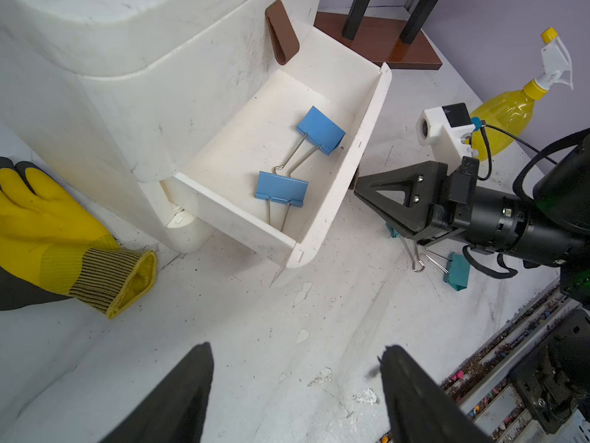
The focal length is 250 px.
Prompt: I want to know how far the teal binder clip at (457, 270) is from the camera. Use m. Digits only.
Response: 0.367

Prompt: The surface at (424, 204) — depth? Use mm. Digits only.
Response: 244

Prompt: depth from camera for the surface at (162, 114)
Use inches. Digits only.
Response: 5.2

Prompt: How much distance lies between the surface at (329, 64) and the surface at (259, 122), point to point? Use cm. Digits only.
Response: 11.0

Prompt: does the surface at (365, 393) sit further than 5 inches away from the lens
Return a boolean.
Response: True

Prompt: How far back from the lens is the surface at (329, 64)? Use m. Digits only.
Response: 0.299

